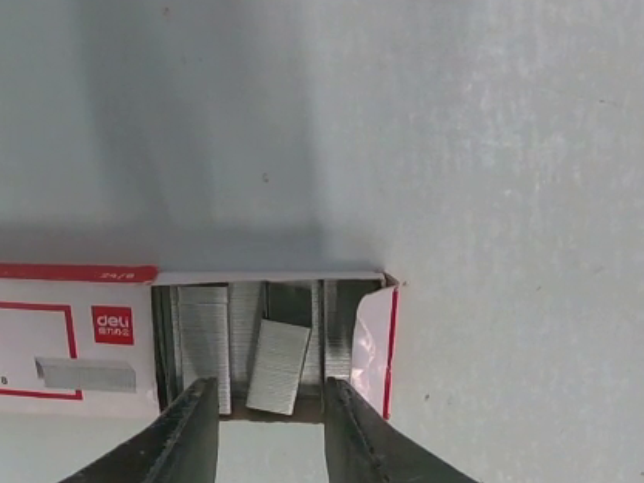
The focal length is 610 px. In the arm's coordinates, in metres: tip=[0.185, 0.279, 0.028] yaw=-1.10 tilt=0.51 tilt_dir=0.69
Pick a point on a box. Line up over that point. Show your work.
Box: at (105, 341)
Spot straight below the gripper: (274, 380)
Gap right in the image ≈ -0.042 m
Gap up in the image ≈ 0.012 m
Image right, in the arm's axes = (cos(yaw), sin(yaw)) = (cos(-1.10), sin(-1.10)) = (0.454, -0.891)
Image up, in the arm's axes = (-sin(yaw), cos(yaw)) = (0.891, 0.454)
Move = gap right × image right + gap up × image up = -0.042 × (0.454, -0.891) + 0.012 × (0.891, 0.454) = (-0.008, 0.043) m
New position = tip + move = (0.185, 0.279) + (-0.008, 0.043) = (0.177, 0.322) m
Length of the move = √((-0.008)² + 0.043²) = 0.044 m
Lined up before moving (within 0.02 m)? 0.044 ≥ 0.02, so no
